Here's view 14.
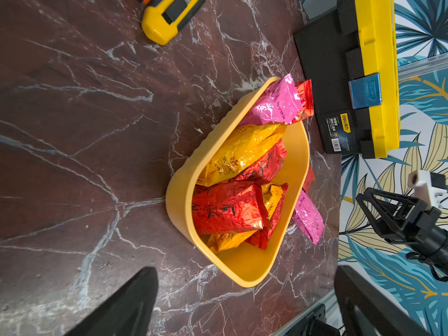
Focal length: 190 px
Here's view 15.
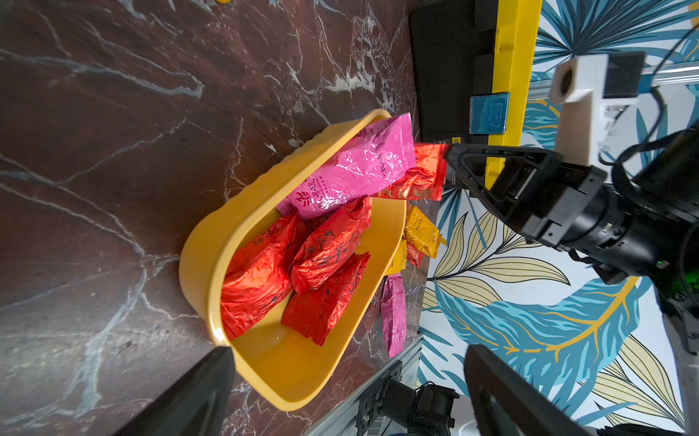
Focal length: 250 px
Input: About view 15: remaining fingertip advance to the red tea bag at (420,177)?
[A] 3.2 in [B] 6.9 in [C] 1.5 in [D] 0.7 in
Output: B
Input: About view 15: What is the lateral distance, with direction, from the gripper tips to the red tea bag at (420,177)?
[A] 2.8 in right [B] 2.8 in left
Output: A
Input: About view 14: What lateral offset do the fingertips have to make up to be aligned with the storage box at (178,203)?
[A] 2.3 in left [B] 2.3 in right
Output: A
